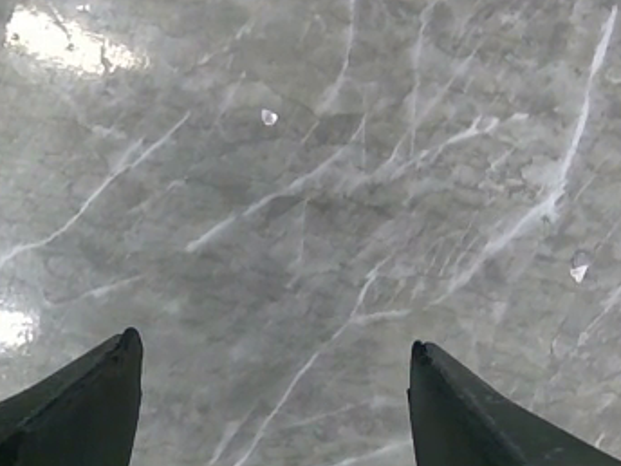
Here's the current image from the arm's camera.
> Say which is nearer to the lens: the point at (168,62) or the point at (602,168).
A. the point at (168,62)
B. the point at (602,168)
A
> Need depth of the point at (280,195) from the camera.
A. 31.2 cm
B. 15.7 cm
A
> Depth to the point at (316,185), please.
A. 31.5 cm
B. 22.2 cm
A
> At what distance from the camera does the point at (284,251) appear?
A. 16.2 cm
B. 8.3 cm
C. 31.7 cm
C
